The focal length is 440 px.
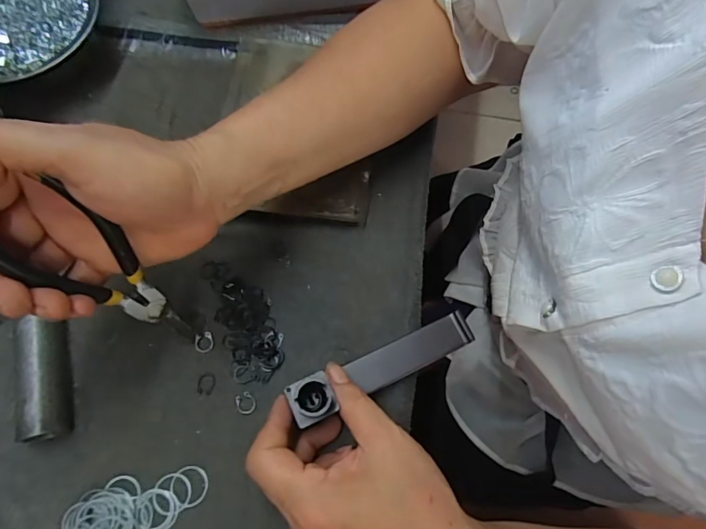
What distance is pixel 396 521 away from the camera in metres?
0.214

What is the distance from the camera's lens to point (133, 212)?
0.687ft

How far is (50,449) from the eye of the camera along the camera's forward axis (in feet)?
0.931

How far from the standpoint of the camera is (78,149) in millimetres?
189

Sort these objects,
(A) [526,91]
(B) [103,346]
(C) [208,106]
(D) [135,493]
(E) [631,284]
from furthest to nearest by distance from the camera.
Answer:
(C) [208,106]
(B) [103,346]
(D) [135,493]
(A) [526,91]
(E) [631,284]

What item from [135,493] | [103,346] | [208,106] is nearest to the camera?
[135,493]

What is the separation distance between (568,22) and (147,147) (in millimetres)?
212

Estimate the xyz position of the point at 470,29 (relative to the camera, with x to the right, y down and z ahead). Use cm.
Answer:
(7.4, -14.9, 27.1)

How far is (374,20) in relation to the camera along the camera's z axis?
0.274 m

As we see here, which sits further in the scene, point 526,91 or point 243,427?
point 243,427

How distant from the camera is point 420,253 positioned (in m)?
0.319

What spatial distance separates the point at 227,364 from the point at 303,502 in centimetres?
11.7

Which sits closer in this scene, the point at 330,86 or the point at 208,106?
the point at 330,86

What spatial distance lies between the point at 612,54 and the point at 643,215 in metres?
0.077

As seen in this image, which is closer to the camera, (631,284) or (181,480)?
(631,284)

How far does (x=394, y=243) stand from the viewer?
322mm

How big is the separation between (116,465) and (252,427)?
8.4 cm

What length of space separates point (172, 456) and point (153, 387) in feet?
0.151

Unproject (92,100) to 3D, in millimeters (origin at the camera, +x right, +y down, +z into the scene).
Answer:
(-215, -136, 377)

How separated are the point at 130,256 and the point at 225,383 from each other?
105 millimetres

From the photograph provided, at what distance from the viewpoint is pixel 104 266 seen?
0.248 meters

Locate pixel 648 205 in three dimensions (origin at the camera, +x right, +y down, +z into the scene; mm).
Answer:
(140, -28, 198)

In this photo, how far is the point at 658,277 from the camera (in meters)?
0.196
